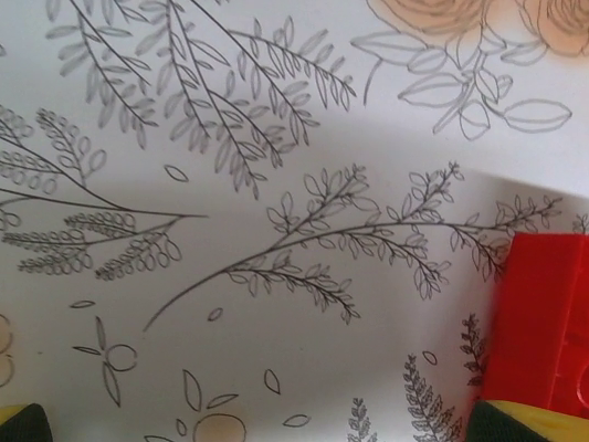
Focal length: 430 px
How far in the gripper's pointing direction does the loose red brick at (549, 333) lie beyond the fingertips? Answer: Ignoring sideways offset, the loose red brick at (549, 333) is ahead of the fingertips along the tool axis by 1 centimeter.
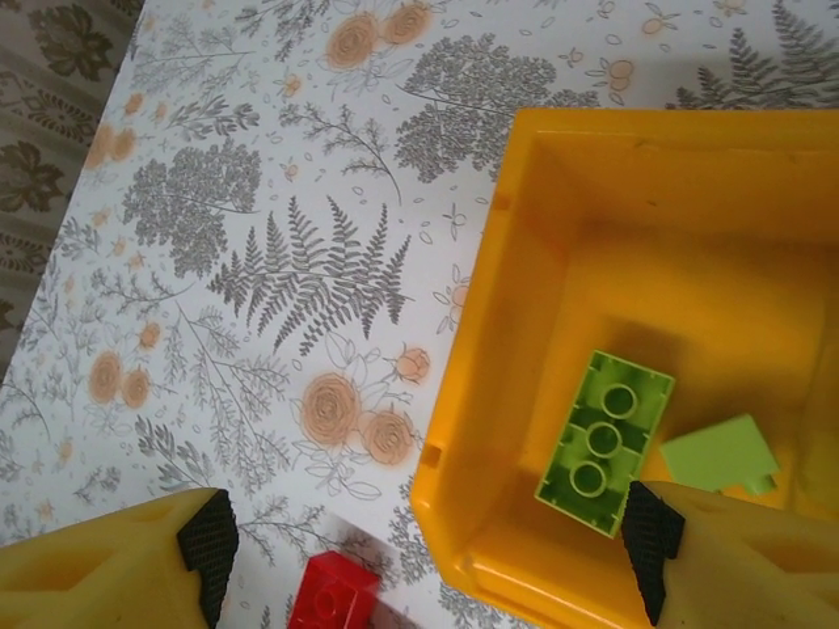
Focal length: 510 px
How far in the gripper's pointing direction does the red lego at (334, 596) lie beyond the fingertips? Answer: Ignoring sideways offset, the red lego at (334, 596) is ahead of the fingertips along the tool axis by 9 centimeters.
